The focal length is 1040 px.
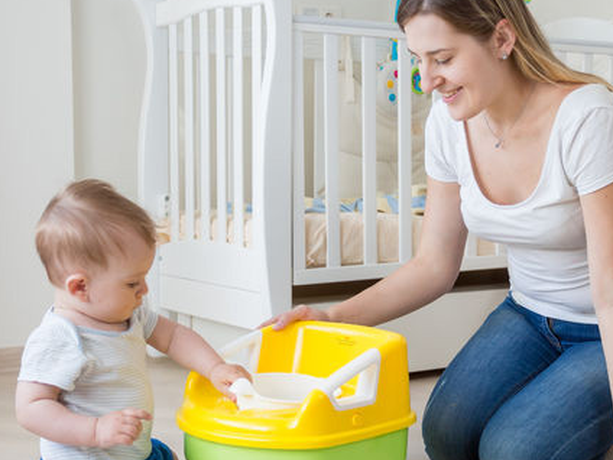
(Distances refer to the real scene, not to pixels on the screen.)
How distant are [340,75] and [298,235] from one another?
2.82 feet

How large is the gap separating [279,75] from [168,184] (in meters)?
0.63

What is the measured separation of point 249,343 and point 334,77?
805 mm

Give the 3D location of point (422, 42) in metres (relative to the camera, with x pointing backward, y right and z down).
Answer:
(-1.37, 0.15, -0.25)

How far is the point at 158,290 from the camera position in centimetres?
251

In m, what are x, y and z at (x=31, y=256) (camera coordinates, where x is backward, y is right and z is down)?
(-2.51, -0.65, 0.06)

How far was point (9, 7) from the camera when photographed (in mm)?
2451

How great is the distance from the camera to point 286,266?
81.4 inches

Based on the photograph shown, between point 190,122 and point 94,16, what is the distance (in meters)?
0.46

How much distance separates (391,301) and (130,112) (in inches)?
51.7

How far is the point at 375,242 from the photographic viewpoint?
2.19 metres

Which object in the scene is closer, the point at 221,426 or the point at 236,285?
the point at 221,426

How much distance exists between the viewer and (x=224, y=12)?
225 cm

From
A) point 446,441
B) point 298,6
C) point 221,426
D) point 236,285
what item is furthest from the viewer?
point 298,6

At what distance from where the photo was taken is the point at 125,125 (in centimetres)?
268

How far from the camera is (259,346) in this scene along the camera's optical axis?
58.8 inches

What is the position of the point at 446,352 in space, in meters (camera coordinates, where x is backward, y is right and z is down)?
(-2.27, 0.31, 0.27)

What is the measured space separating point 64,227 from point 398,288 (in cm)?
54

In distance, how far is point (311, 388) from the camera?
1.43 meters

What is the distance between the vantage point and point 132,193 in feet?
8.94

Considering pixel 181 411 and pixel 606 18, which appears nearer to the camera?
pixel 181 411

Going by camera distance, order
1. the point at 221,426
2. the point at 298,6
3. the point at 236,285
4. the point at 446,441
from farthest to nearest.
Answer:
the point at 298,6
the point at 236,285
the point at 446,441
the point at 221,426

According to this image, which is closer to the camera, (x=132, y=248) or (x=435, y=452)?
(x=132, y=248)
